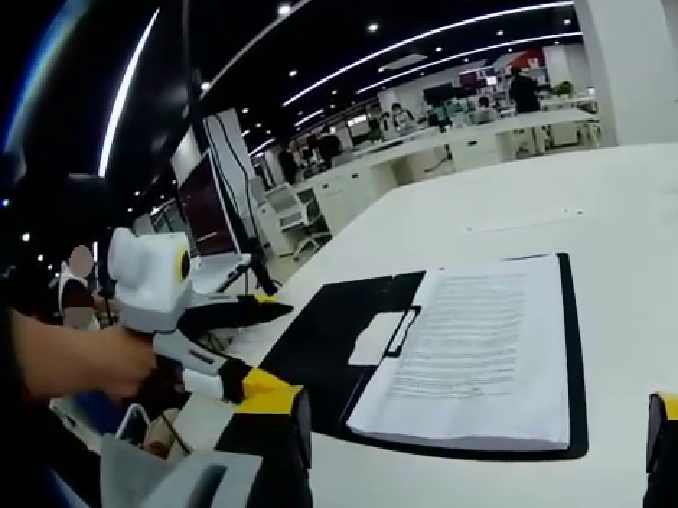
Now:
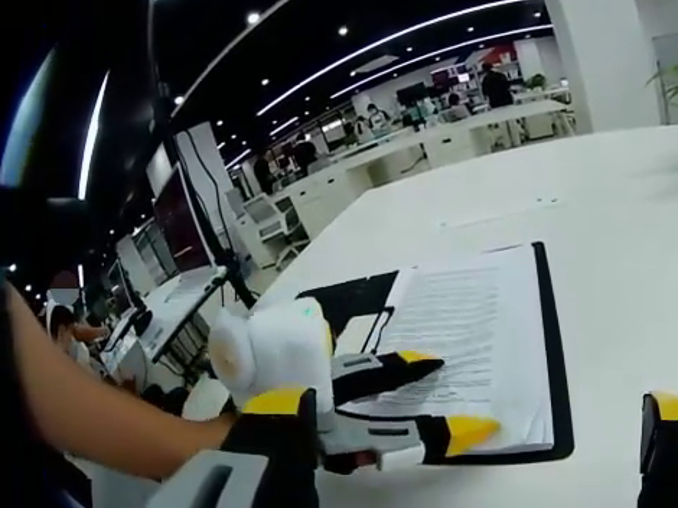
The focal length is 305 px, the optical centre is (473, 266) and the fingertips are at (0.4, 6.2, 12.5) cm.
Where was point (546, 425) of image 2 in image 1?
[562, 425]
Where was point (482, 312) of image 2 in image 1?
[507, 316]
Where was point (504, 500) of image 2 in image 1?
[518, 494]
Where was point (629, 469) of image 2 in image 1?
[638, 470]
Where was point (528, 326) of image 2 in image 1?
[551, 331]
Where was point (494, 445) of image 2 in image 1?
[512, 441]
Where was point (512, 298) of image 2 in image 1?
[537, 304]
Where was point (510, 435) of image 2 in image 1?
[529, 432]
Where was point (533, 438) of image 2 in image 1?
[549, 436]
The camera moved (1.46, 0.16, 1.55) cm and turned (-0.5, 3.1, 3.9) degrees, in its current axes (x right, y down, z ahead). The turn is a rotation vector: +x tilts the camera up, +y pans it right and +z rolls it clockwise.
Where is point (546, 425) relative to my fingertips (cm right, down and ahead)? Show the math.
Same point in image 1: (562, 425)
Lens distortion: too large to triangulate
Estimated depth ≈ 20.5 cm
Right of the camera ≈ 5.5 cm
Down from the camera ≈ 12.0 cm
Offset = (right, down, depth) - fingertips = (5.5, 12.0, 20.5) - (0.4, 6.2, 12.5) = (5.1, 5.8, 8.0) cm
Would the fingertips close on that exact spot? no
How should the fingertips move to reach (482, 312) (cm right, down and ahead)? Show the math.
Same point in image 1: (507, 316)
Lens distortion: small
With the camera's turn undone = (507, 316) rotated by (0.5, -3.1, -3.9) degrees = (494, 311)
Shift in x = 494 - 482 = 12 px
Pixels from centre = 494 - 473 = 21 px
Depth = (focal length × move right - pixels from centre × move ahead) / shift = (305 × 1.46 - 21 × 1.55) / 12 = (445.3 - 32.55) / 12 = 412.75 / 12 = 34.4 cm
Right of the camera = (x - centre x) × depth / focal length = (482 - 473) × 34.4 / 305 = 1.0 cm
Down from the camera = (y - centre y) × depth / focal length = (312 - 266) × 34.4 / 305 = 5.2 cm
Offset = (right, down, depth) - fingertips = (1.0, 5.2, 34.4) - (0.4, 6.2, 12.5) = (0.6, -1.0, 21.9) cm
Would the fingertips close on that exact spot? no
